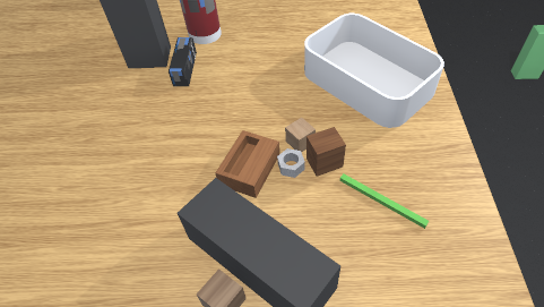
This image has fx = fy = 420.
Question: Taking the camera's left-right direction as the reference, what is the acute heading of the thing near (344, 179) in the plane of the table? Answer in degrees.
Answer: 38 degrees

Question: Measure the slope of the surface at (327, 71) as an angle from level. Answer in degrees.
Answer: 90 degrees

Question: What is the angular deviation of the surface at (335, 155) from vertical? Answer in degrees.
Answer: 0 degrees

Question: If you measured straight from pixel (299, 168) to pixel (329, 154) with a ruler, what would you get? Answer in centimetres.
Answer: 4.5 cm

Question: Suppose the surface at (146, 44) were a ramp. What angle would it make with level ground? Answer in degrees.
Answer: 90 degrees

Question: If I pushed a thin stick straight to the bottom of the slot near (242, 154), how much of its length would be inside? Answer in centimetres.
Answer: 1.6 cm

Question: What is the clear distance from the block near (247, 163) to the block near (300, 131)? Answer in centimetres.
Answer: 2.0 cm

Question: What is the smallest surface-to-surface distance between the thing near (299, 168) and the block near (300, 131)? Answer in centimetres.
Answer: 0.8 cm

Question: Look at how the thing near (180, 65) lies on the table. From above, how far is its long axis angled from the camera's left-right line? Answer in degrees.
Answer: 88 degrees

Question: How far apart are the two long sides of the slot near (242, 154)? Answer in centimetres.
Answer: 2.0 cm

